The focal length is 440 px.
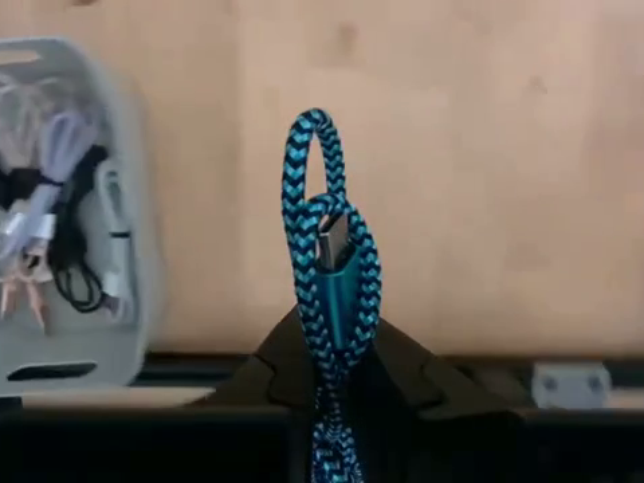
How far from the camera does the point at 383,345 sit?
79 mm

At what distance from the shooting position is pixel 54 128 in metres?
0.263

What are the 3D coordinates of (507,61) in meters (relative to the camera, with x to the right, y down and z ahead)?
(0.122, -0.119, 0.299)

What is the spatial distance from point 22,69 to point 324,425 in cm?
27.4

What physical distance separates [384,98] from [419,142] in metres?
0.039

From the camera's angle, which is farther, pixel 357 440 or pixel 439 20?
pixel 439 20

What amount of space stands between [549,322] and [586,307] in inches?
1.10

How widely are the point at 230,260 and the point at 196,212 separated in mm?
43

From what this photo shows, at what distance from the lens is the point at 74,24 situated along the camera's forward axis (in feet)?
0.941

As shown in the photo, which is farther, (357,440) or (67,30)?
(67,30)

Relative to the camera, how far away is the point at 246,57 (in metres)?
0.294

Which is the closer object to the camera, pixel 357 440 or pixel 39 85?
pixel 357 440

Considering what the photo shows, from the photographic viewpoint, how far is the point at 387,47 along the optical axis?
0.296 meters

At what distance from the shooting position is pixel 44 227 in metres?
0.272

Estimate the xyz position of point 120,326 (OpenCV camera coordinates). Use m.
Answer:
(-0.138, 0.058, 0.286)

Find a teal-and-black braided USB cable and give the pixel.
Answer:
[319, 201]

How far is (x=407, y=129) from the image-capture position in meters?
0.306

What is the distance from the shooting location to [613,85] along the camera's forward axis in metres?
0.304
